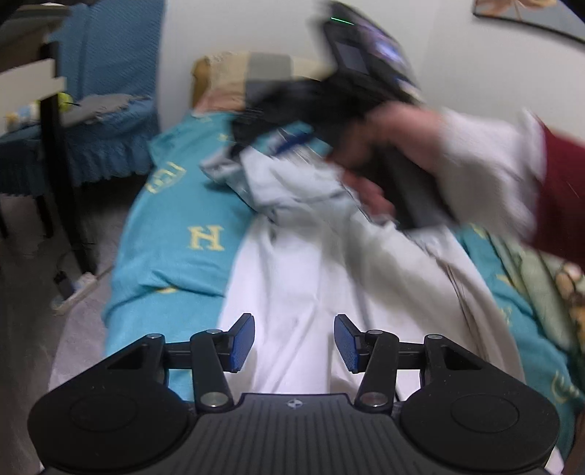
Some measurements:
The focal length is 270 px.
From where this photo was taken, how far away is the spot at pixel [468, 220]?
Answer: Approximately 16.4 cm.
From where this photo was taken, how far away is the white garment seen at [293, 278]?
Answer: Approximately 27.1 cm.
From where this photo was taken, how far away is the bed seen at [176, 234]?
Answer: Approximately 31.3 cm.
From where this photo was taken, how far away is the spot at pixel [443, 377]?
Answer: Approximately 6.4 cm.
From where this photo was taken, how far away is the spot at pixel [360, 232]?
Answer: Approximately 36.0 cm.
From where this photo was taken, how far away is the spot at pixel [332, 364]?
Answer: Approximately 21.8 cm.
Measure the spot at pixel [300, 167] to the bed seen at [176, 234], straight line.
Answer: Roughly 24.9 cm in a straight line.
